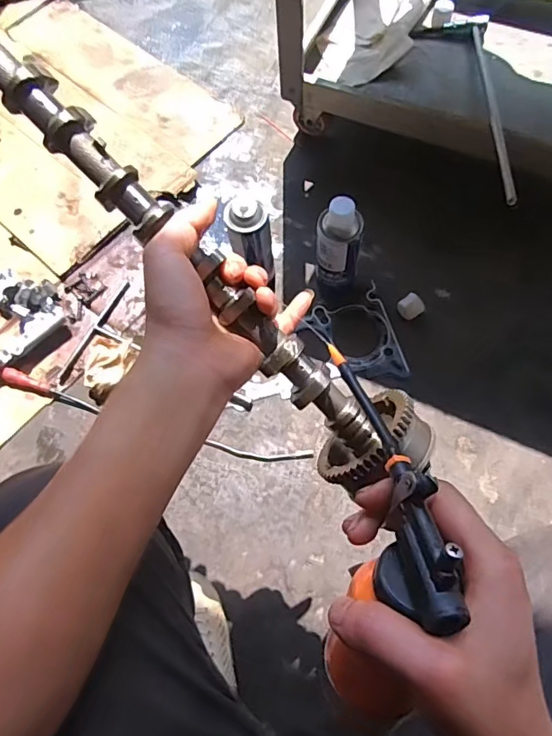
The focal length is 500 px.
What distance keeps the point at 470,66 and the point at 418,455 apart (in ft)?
2.725

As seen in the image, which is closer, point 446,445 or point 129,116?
point 446,445

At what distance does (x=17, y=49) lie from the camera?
108.7cm

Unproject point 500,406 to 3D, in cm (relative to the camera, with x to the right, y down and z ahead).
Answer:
(34.8, 5.9, 77.3)

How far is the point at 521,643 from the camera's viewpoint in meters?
0.223

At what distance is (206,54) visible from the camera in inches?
42.22

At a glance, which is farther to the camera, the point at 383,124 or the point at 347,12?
the point at 347,12

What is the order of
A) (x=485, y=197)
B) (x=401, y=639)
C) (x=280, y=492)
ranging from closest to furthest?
(x=401, y=639)
(x=280, y=492)
(x=485, y=197)

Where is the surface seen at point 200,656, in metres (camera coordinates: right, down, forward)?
(-0.052, 0.199, 0.344)

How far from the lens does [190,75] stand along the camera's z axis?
40.82 inches

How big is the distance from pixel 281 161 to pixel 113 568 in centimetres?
84.9

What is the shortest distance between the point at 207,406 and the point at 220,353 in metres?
0.033

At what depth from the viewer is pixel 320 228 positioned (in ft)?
2.322

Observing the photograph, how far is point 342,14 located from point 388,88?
0.192 metres

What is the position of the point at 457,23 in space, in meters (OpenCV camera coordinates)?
(0.328, -0.625, 0.904)

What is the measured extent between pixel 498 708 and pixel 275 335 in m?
0.241

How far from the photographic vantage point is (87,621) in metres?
0.255

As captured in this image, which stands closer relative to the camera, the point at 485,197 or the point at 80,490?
the point at 80,490

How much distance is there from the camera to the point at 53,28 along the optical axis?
110.6 centimetres

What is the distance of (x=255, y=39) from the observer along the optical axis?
1.077 metres

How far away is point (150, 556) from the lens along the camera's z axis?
13.64 inches

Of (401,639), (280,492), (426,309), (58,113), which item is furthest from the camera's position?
(426,309)

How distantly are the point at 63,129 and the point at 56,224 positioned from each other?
0.652m
